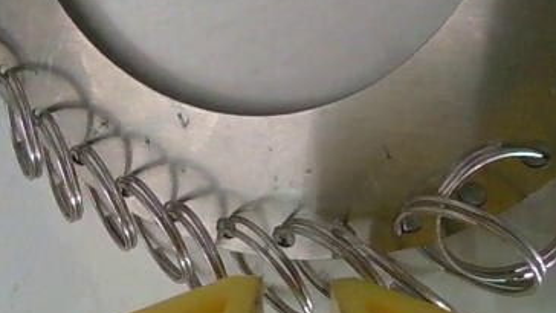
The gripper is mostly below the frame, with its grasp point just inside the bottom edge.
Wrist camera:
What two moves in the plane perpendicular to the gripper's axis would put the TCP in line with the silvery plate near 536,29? right: 3.3 cm / up: 4.2 cm
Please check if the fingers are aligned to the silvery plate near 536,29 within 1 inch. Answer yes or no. no
